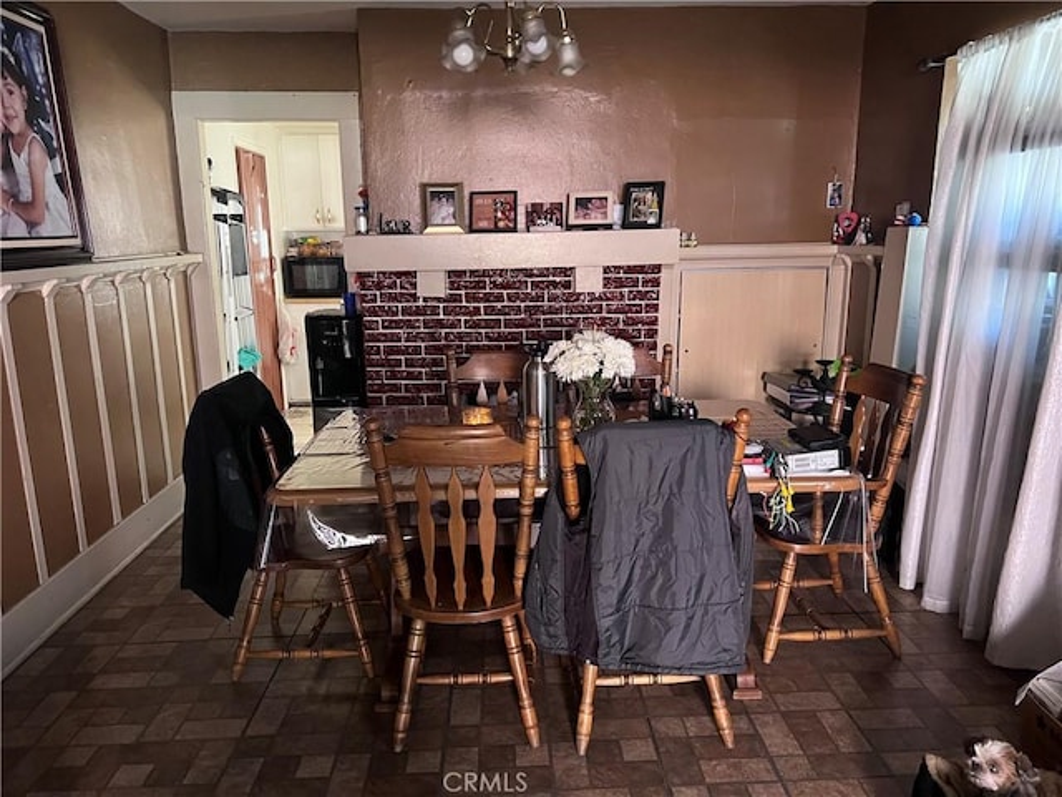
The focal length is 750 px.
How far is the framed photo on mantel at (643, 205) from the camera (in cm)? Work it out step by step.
Endpoints: (643, 181), (643, 228)
True span ≈ 23.8 cm
Apparent span = 228 - 181 = 47 px
Distance = focal length × true span / apparent span = 750 × 23.8 / 47 = 379.8 cm
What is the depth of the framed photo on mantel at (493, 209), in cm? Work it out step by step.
Endpoints: (468, 211), (517, 211)
True span ≈ 24.7 cm
Apparent span = 517 - 468 = 49 px
Distance = focal length × true span / apparent span = 750 × 24.7 / 49 = 378.1 cm
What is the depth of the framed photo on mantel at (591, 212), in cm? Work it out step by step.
Endpoints: (566, 210), (614, 210)
True span ≈ 23.7 cm
Apparent span = 614 - 566 = 48 px
Distance = focal length × true span / apparent span = 750 × 23.7 / 48 = 370.3 cm
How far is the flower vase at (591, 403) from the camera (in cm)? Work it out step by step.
Endpoints: (593, 377), (593, 427)
True span ≈ 16.3 cm
Apparent span = 427 - 377 = 50 px
Distance = focal length × true span / apparent span = 750 × 16.3 / 50 = 244.5 cm
